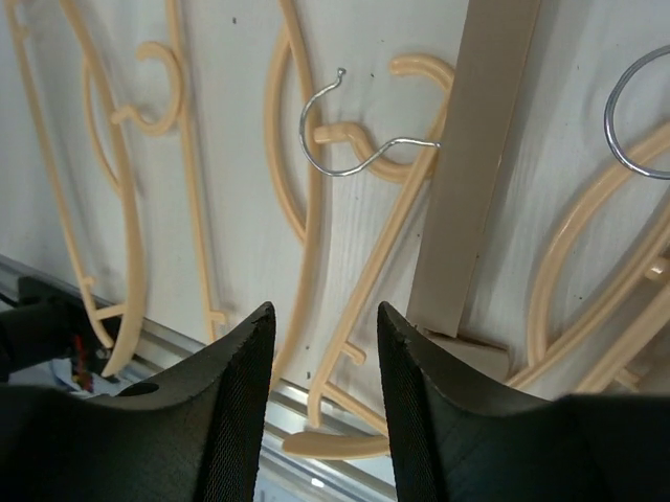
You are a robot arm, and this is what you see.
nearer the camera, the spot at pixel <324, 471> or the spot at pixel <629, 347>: spot at pixel <629, 347>
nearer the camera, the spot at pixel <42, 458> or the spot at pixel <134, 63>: spot at pixel <42, 458>
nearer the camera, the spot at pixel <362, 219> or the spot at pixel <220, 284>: spot at pixel <362, 219>
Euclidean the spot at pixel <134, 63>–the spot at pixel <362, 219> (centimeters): 23.7
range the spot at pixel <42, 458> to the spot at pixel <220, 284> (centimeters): 28.8
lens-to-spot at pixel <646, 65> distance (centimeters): 16.5
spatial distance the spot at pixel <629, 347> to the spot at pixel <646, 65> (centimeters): 11.8
